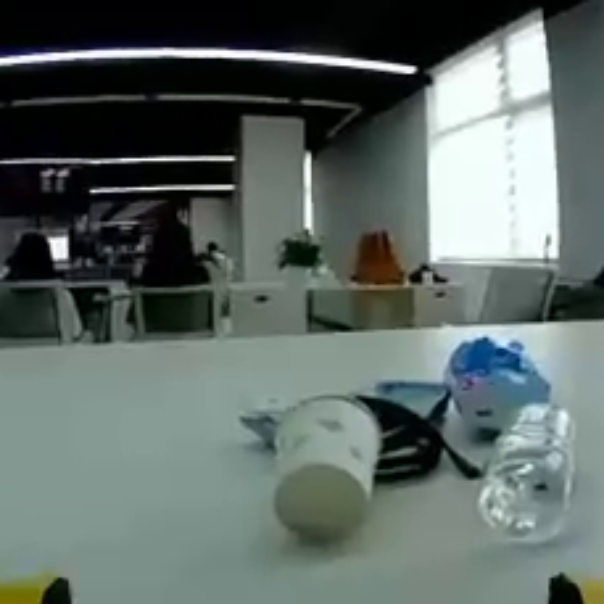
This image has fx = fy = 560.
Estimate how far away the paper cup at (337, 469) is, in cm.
32.4
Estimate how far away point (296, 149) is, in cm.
566.9
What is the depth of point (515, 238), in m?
3.972
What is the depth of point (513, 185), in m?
3.970
